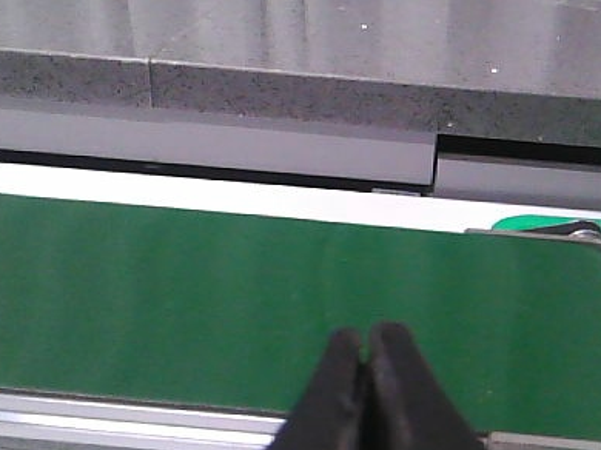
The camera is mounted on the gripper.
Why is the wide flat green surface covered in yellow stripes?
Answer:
It has no yellow stripes; it's plain green.
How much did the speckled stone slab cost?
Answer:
The photo can't tell me that.
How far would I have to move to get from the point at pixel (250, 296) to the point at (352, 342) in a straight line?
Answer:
0.244 m
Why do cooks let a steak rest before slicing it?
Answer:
Resting helps the meat hold on to more of its juices when it's cut.
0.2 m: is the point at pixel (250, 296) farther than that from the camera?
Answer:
yes
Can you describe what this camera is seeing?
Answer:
A wide, plain dark green surface with pale edging stretches across the view, with a speckled grey stone ledge behind it. A blurry dark gripper pokes in from the bottom, and a brighter green item with something dark and shiny is partly visible at the right.
